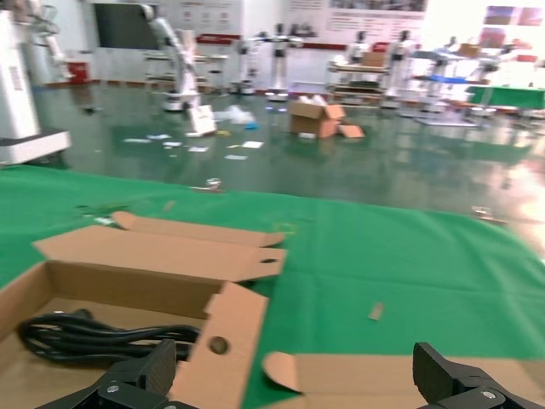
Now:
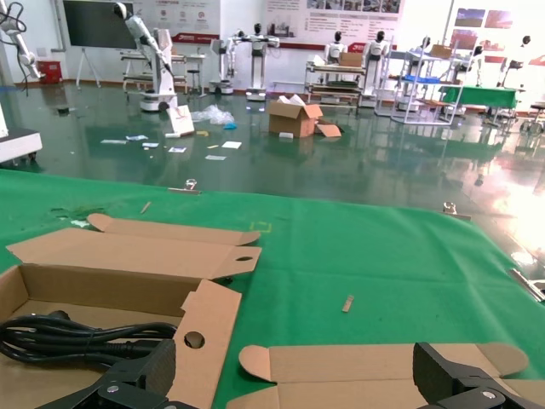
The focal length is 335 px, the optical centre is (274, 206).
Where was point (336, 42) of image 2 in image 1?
[359, 41]
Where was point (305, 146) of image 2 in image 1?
[326, 146]
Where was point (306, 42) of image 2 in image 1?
[328, 42]
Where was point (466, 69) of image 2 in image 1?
[494, 68]
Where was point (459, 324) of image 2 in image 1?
[497, 337]
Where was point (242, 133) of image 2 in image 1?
[263, 133]
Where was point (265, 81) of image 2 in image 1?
[286, 81]
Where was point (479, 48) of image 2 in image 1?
[508, 46]
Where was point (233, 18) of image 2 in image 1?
[256, 18]
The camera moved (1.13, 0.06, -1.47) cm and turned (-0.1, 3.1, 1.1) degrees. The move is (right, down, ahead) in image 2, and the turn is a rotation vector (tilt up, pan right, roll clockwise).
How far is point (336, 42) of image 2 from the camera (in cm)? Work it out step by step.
Match in image 1: (359, 41)
Lens distortion: small
Corrected for the turn = (359, 41) rotated by (0.1, -3.1, -1.1) degrees = (337, 41)
Disparity in x = 337 - 336 = 1 px, too small to triangulate
Depth ≈ 529.7 cm
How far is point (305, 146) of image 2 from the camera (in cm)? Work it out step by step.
Match in image 1: (326, 146)
Lens distortion: small
Corrected for the turn = (326, 146) rotated by (0.1, -3.1, -1.1) degrees = (306, 145)
Disparity in x = 306 - 305 = 1 px, too small to triangulate
Depth ≈ 381.5 cm
